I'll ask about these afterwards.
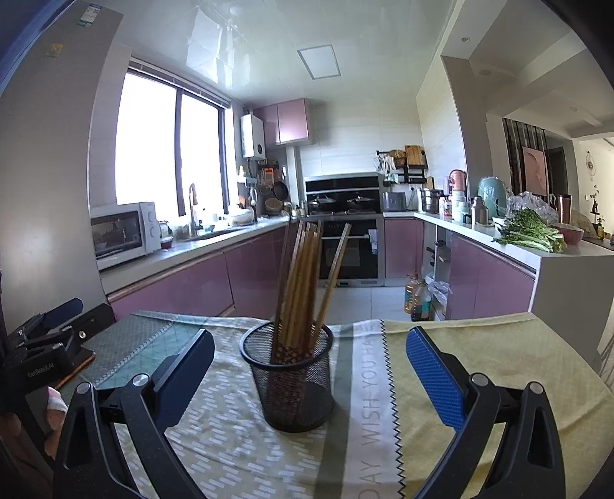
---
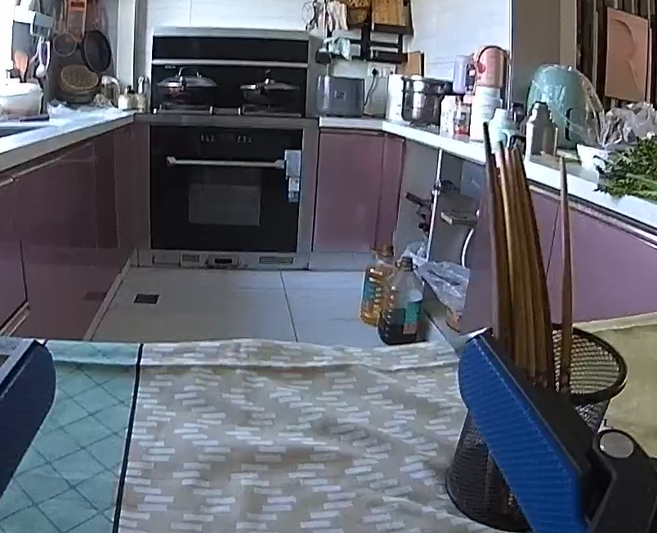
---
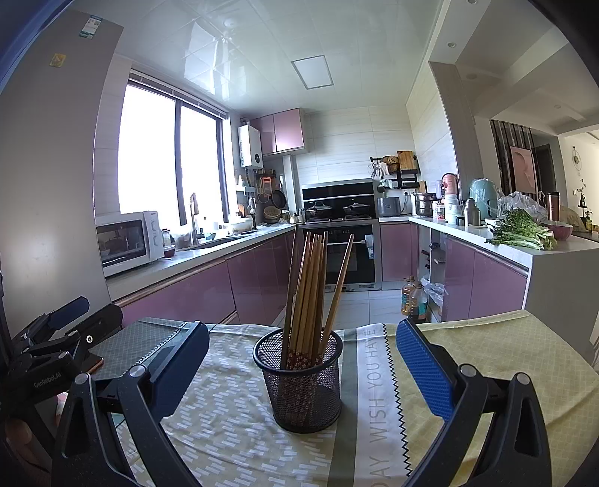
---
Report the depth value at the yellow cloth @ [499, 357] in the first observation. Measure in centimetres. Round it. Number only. 24
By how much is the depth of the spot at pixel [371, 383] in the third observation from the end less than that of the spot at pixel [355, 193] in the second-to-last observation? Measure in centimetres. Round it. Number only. 231
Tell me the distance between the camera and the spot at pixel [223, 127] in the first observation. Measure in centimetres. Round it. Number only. 218
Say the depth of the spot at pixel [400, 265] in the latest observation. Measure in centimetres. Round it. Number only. 234
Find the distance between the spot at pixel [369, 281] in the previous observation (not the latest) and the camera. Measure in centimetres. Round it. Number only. 211
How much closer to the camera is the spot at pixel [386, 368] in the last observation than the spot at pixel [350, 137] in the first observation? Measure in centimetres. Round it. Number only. 235
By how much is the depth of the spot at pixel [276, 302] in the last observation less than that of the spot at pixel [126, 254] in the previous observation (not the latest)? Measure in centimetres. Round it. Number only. 40
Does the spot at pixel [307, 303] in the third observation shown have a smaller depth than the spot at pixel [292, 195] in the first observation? Yes
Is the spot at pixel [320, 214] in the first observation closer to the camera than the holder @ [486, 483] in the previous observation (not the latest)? No
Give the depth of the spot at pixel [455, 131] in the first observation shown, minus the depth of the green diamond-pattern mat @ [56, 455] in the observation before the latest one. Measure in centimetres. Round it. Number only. 114
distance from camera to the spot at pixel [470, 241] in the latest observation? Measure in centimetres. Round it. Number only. 82
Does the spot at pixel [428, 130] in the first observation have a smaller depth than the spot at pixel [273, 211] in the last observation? Yes
